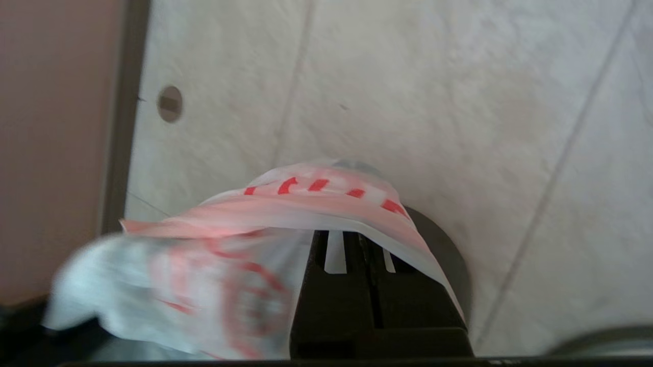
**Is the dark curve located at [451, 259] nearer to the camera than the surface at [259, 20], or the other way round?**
The dark curve located at [451, 259], by the look of it.

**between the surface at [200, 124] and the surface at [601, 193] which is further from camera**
The surface at [200, 124].

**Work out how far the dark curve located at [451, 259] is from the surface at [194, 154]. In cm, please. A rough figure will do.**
38 cm

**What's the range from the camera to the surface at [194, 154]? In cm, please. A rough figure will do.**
Estimated at 49 cm.

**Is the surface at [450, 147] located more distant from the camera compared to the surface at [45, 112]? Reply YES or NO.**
NO

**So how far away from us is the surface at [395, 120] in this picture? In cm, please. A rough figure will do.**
The depth is 36 cm.

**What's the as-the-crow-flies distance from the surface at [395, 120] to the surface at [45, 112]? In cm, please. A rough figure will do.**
Around 50 cm.

